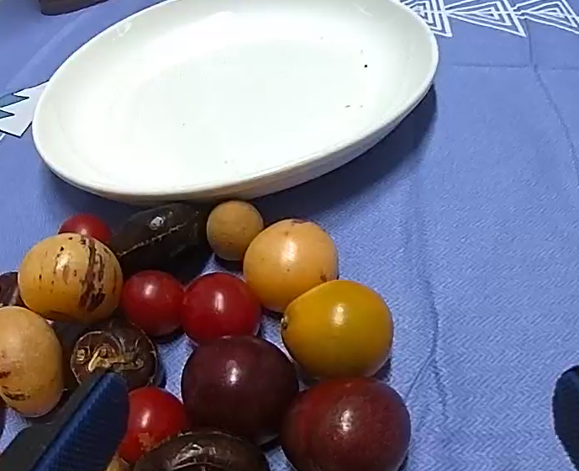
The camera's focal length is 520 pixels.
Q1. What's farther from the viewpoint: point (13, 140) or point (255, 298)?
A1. Point (13, 140).

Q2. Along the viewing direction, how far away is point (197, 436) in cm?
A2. Roughly 14.4 centimetres.

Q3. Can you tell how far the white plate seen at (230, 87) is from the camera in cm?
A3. Roughly 33.0 centimetres.

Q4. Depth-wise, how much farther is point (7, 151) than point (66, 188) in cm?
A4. Roughly 4.4 centimetres.

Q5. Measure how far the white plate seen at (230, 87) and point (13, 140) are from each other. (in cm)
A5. Roughly 17.3 centimetres.

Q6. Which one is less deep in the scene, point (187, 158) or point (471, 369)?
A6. Point (471, 369).

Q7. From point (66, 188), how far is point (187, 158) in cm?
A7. Roughly 8.2 centimetres.

